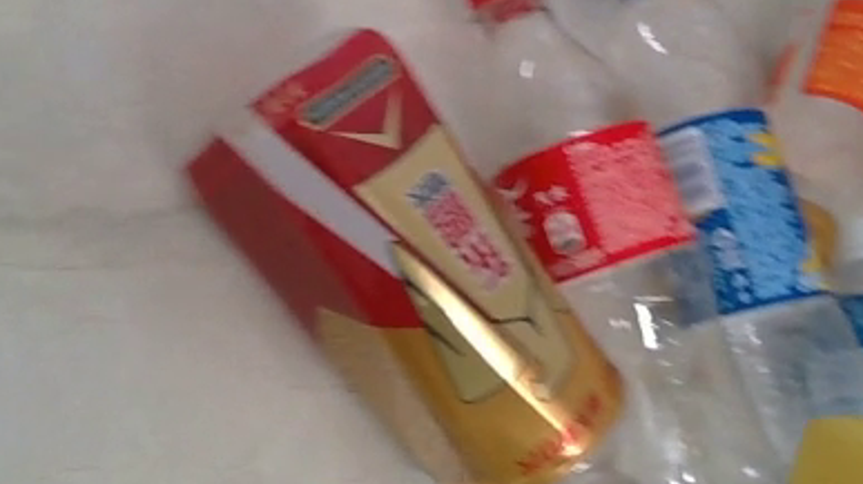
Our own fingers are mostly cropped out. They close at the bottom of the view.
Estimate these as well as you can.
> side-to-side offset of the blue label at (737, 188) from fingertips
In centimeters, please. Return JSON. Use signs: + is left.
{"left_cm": -15.0}
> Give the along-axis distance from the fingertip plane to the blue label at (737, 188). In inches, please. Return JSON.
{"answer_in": 8.8}
